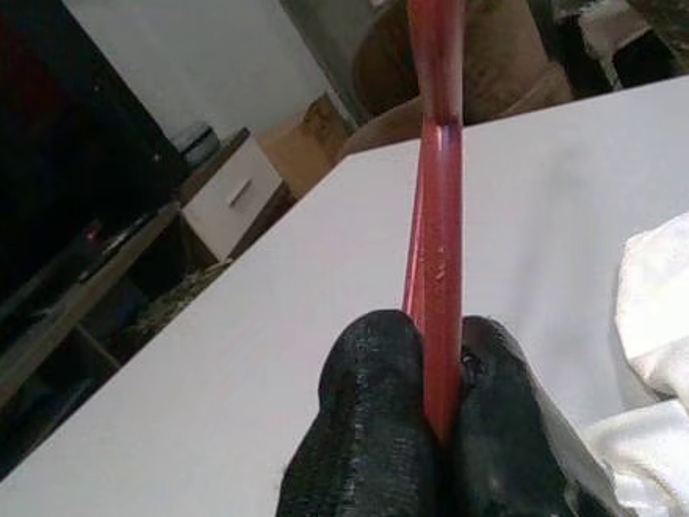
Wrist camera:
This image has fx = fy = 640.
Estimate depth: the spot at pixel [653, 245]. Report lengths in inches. About 10.1 inches.
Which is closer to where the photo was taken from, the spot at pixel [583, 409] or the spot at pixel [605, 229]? The spot at pixel [583, 409].
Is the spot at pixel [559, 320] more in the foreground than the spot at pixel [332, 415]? No.
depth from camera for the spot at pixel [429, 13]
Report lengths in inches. About 3.0 inches.
